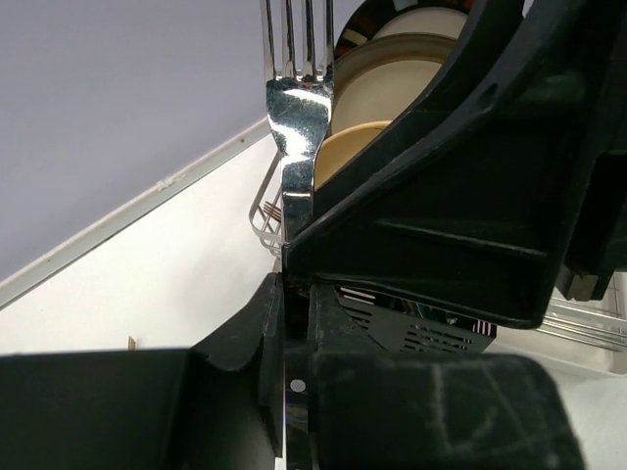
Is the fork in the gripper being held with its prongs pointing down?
No, the fork's prongs are pointing up.
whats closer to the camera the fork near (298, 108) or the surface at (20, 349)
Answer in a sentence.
Looking at the fork near (298, 108) and the surface at (20, 349), the camera sits closer to the fork near (298, 108).
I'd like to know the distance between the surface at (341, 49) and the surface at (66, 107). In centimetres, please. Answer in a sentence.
The distance from the surface at (341, 49) to the surface at (66, 107) is 31.4 centimeters.
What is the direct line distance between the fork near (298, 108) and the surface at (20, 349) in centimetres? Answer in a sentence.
In the real scene, the fork near (298, 108) and the surface at (20, 349) are separated by 49.0 centimeters, point to point.
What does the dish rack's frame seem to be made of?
Metal wire
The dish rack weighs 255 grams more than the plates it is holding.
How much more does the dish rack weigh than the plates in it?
The dish rack weighs 255 grams more than the plates.
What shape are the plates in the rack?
The plates are round.
